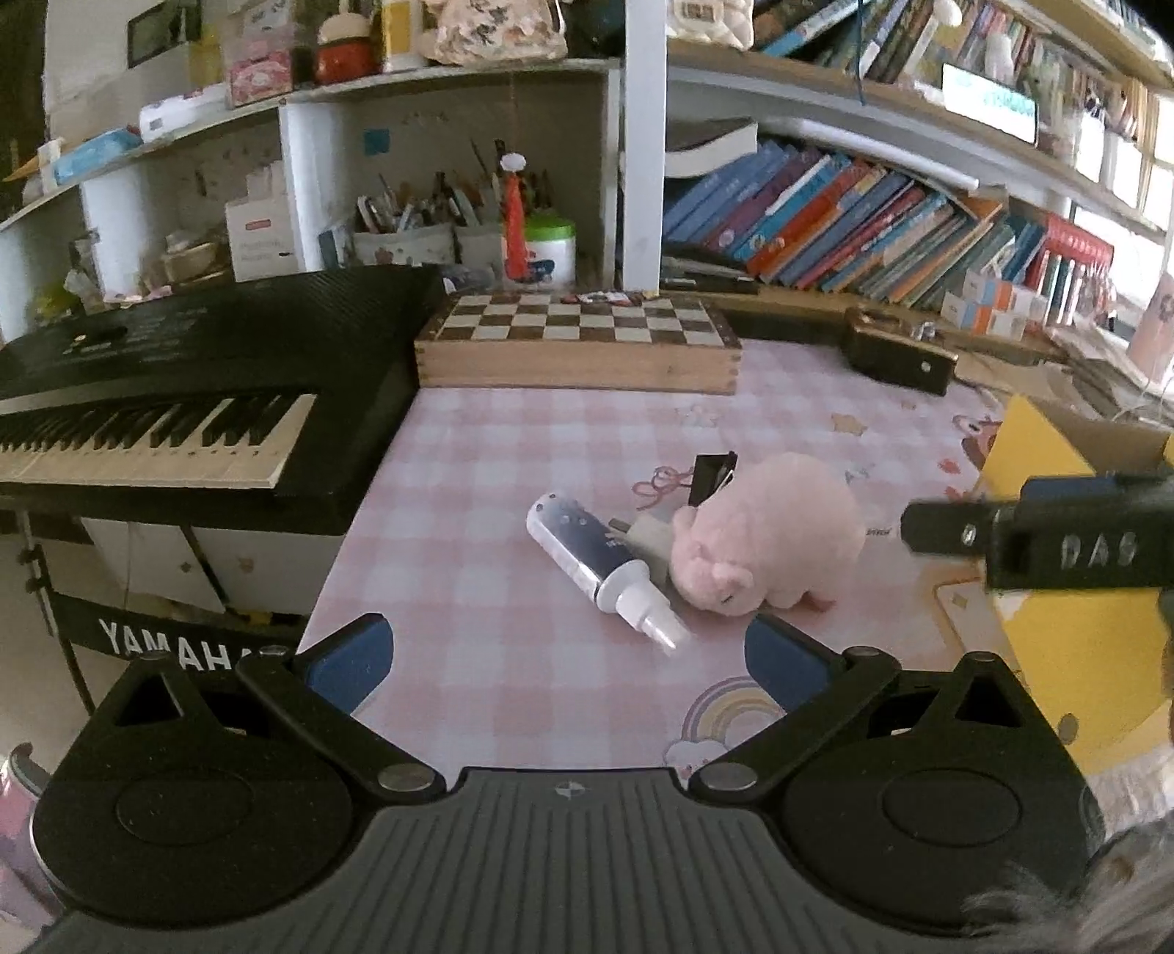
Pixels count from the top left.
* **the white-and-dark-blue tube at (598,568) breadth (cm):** 3.4
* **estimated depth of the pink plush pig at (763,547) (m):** 0.253
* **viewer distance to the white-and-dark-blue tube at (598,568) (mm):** 277
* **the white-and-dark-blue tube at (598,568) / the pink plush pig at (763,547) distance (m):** 0.084
